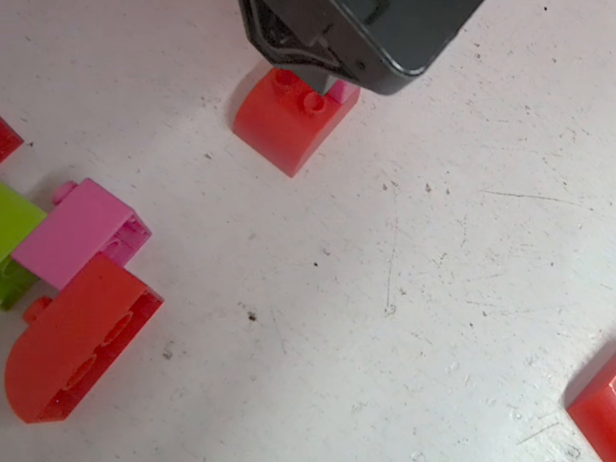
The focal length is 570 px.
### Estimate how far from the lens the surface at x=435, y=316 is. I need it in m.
about 0.248m

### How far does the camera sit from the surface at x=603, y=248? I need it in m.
about 0.258m

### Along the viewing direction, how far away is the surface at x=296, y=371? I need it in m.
about 0.241m

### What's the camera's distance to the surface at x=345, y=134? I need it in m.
about 0.265m

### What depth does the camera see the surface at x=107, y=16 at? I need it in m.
about 0.273m

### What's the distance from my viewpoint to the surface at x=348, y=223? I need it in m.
about 0.256m

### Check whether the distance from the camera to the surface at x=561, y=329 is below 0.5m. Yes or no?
yes

